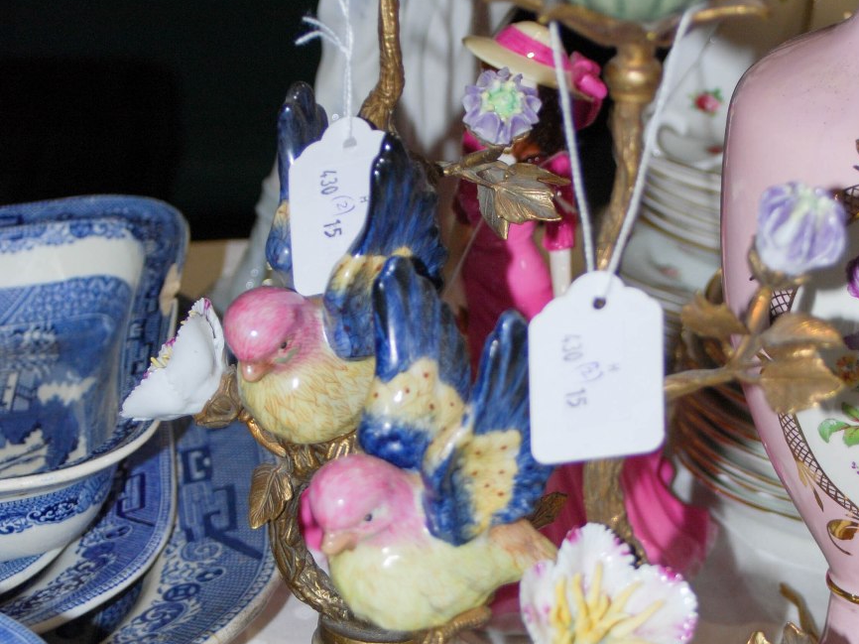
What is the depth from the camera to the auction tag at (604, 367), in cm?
58.0
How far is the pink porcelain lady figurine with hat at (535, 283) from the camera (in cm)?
99.6
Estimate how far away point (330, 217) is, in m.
0.714
